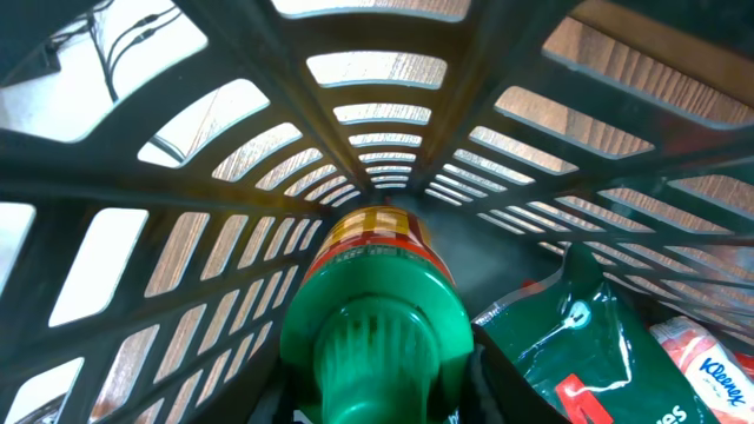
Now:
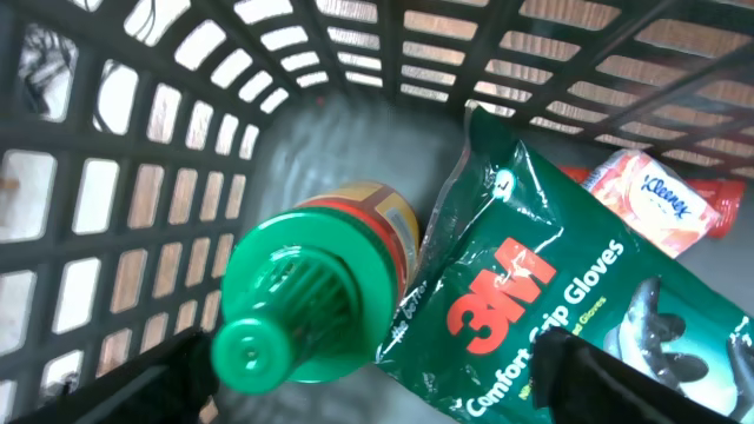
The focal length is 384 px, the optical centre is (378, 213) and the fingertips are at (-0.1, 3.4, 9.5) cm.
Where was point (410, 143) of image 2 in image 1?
[470, 256]
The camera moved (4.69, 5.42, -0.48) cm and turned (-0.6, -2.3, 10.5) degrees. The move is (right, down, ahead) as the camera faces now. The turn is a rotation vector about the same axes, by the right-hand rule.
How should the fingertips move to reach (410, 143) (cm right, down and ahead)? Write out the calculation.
In image 1: (470, 256)
Lens distortion: small
Corrected for the turn = (470, 256) rotated by (0.6, 2.3, -10.5) degrees = (492, 233)
Disparity in y = 233 - 143 = 90 px
Pixels from centre = 233 - 213 = 20 px
Depth = (focal length · move down - pixels from centre · move ahead) / disparity = (384 · 5.42 - 20 · (-0.48)) / 90 = (2081.28 - (-9.6)) / 90 = 2090.88 / 90 = 23.2 cm
Right of the camera = (x - centre x) · depth / focal length = (410 - 378) · 23.2 / 384 = 1.9 cm
Down from the camera = (y - centre y) · depth / focal length = (143 - 213) · 23.2 / 384 = -4.2 cm
Offset = (right, down, depth) - fingertips = (1.9, -4.2, 23.2) - (-0.1, 3.4, 9.5) = (2.0, -7.6, 13.7) cm
Would the fingertips close on that exact spot? no
